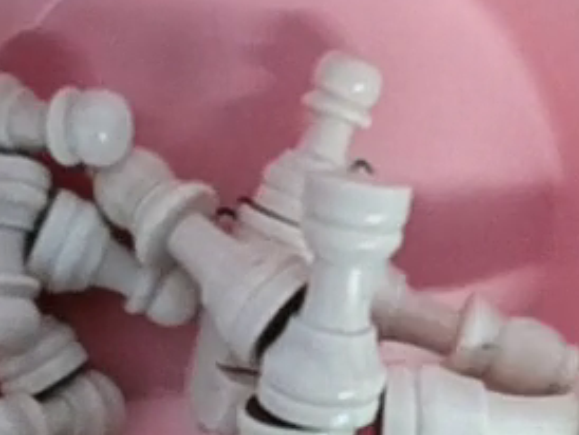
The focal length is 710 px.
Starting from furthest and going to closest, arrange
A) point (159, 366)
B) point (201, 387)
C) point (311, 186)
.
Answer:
point (159, 366), point (201, 387), point (311, 186)

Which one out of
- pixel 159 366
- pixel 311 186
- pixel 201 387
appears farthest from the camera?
pixel 159 366

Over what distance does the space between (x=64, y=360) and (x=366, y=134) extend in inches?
2.53

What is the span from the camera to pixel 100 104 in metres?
0.10

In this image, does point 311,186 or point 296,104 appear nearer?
point 311,186

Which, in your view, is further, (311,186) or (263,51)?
(263,51)

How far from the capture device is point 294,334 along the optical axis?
8.6 cm

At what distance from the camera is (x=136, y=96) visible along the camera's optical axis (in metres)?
0.12

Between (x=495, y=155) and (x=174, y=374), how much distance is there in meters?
0.07

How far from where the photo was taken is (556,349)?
0.334 feet

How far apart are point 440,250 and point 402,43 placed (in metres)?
0.04

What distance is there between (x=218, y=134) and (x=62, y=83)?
28 mm

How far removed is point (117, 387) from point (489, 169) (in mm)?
79

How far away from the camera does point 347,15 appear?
12.0 centimetres

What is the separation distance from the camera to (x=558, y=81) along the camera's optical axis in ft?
0.38

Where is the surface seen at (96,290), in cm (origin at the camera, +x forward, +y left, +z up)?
(12.2, 3.4, -1.3)

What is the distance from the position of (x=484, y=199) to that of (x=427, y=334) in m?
0.03

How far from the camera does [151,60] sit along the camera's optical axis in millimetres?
117

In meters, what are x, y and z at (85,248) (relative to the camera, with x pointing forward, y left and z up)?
(0.104, 0.030, -0.005)

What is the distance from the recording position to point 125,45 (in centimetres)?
11.6

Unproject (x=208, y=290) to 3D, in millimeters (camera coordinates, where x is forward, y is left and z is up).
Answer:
(94, 11, -10)

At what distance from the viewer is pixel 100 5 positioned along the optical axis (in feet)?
0.37
